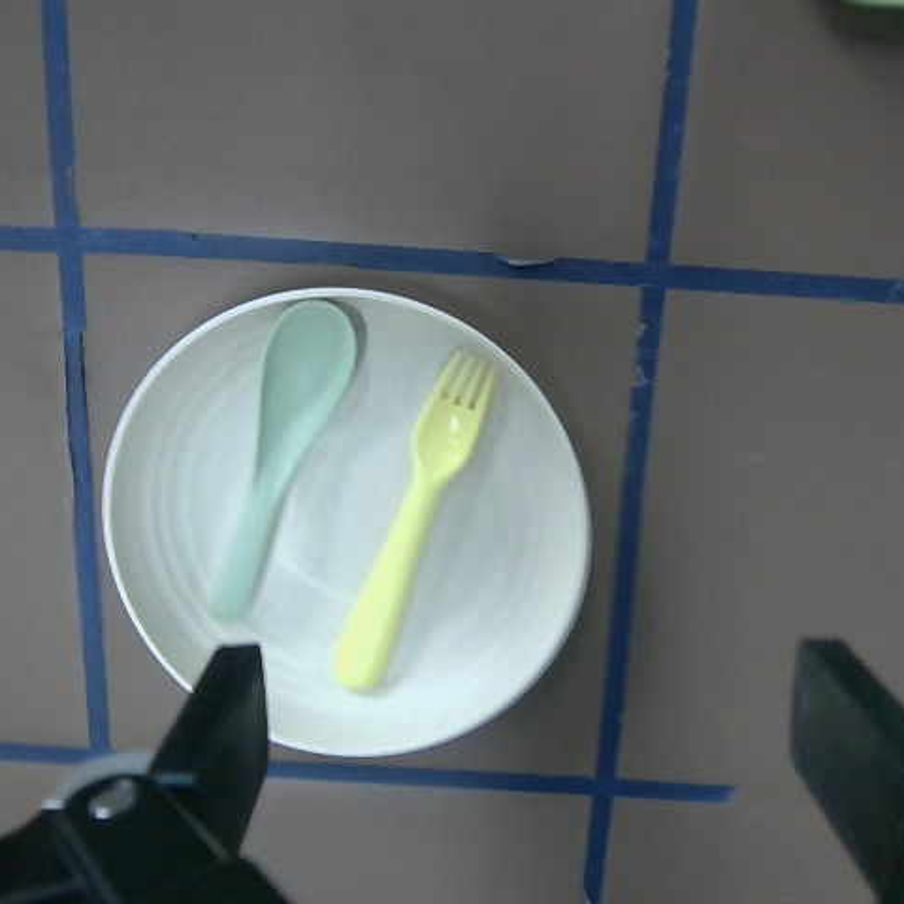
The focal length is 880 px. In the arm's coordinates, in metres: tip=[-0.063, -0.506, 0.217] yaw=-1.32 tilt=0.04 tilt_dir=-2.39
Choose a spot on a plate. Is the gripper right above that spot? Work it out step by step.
Plate: pixel (503, 565)
Spot straight below the gripper: (492, 414)
Error right in the picture: about 0.005 m
Error up in the picture: about -0.070 m
Picture right, in the arm's axes = (cos(yaw), sin(yaw)) = (cos(-1.32), sin(-1.32)) = (0.248, -0.969)
Picture up, in the arm's axes = (-sin(yaw), cos(yaw)) = (0.969, 0.248)
Move = error right * picture right + error up * picture up = 0.005 * (0.248, -0.969) + (-0.070) * (0.969, 0.248) = (-0.067, -0.022) m
New position = tip + move = (-0.063, -0.506) + (-0.067, -0.022) = (-0.130, -0.528) m
Distance to move = sqrt((-0.067)^2 + (-0.022)^2) = 0.071 m
Lined up (within 0.02 m)? 0.071 >= 0.02, so no
